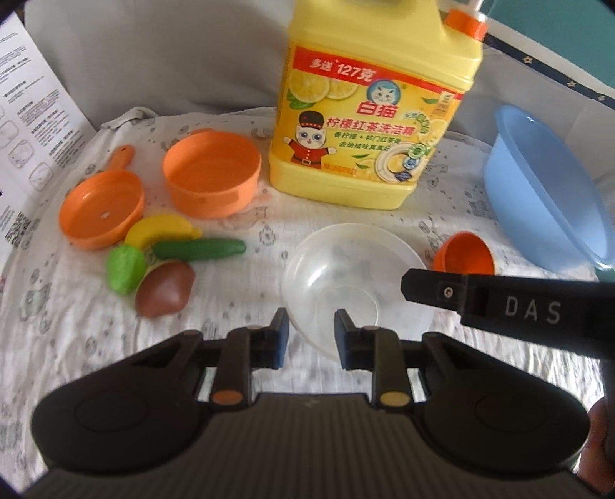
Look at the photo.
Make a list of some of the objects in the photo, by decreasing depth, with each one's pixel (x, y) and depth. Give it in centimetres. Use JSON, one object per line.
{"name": "orange cup", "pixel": [209, 173], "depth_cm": 26.4}
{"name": "orange cup", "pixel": [464, 253], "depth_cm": 24.2}
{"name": "orange toy frying pan", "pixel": [100, 212], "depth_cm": 22.1}
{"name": "green toy vegetable", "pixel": [208, 248], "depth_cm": 21.6}
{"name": "yellow toy banana", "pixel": [149, 230], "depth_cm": 20.4}
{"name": "brown toy vegetable", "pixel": [166, 289], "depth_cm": 18.4}
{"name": "yellow detergent bottle", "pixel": [370, 89], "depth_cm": 18.2}
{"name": "green toy vegetable", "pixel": [126, 265], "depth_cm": 17.7}
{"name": "clear plastic bowl", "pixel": [359, 269], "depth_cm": 17.5}

